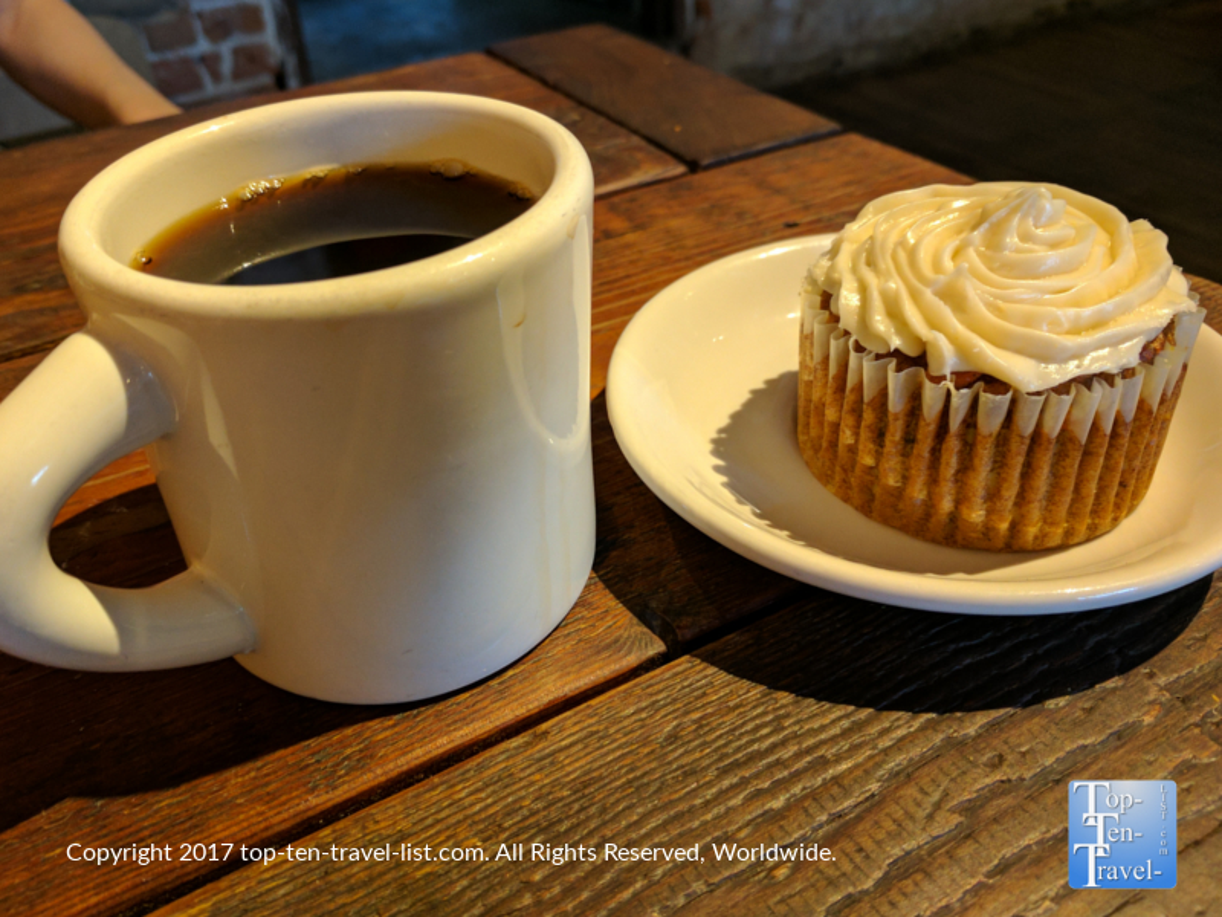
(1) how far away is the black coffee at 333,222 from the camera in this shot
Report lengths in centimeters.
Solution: 23.2 centimeters
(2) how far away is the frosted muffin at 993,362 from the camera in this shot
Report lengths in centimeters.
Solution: 24.5 centimeters
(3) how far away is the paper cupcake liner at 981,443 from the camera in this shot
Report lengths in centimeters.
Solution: 25.7 centimeters
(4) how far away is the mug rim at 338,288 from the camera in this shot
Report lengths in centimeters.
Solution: 17.8 centimeters
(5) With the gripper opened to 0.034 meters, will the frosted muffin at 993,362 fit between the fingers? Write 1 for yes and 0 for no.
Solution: 0
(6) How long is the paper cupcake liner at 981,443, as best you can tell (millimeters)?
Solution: 69 millimeters
